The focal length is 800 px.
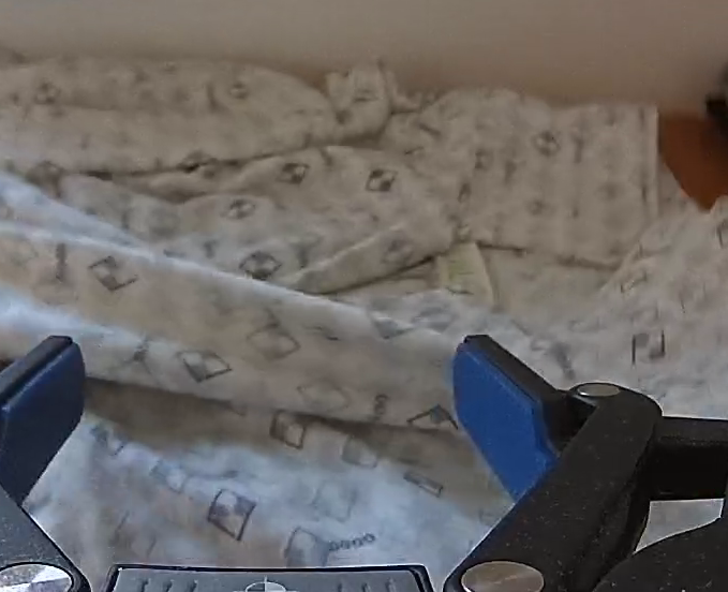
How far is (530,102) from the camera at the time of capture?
12.46 inches

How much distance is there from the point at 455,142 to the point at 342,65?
0.282 feet

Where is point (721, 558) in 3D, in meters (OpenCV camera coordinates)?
(0.031, 0.024, 0.063)

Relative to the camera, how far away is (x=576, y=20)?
34.6 cm

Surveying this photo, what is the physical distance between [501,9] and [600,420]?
29.1cm

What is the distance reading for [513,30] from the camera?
34.8 cm

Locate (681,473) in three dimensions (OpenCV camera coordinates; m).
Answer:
(0.038, 0.022, 0.088)

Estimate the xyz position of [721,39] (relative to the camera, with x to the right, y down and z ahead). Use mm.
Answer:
(180, -119, 353)

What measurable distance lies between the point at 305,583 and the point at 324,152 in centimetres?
23.9

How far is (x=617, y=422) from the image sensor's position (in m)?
0.09

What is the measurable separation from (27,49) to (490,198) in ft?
0.76

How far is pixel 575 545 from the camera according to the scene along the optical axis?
0.225ft

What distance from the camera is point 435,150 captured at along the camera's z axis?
297mm

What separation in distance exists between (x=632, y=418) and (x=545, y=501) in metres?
0.02

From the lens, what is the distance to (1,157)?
0.891 ft

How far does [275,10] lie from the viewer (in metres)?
0.34

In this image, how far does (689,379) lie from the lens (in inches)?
7.86
